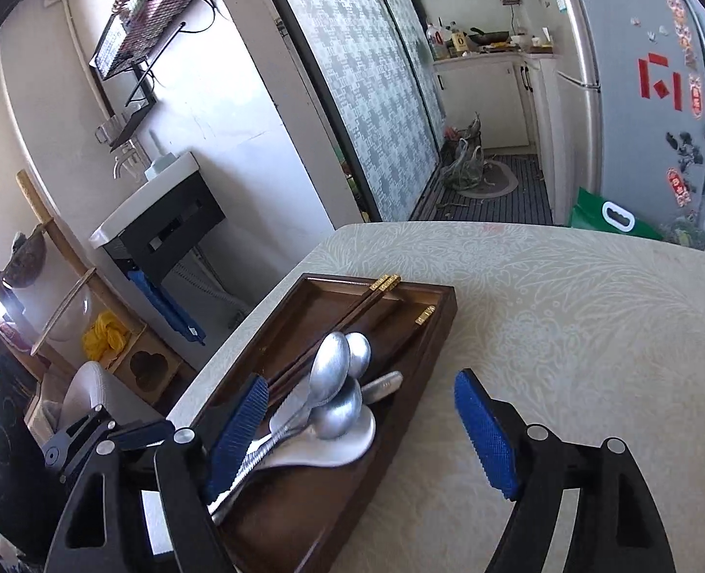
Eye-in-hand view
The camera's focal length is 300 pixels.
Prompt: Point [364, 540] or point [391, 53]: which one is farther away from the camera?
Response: Point [391, 53] is deeper.

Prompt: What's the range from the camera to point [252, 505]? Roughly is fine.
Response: Depth: 176 millimeters.

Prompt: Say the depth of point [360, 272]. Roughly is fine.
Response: Somewhere near 354 millimeters.

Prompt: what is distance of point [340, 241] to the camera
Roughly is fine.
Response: 426 millimeters.

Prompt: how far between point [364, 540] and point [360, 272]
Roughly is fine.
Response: Best guess: 278 millimeters.

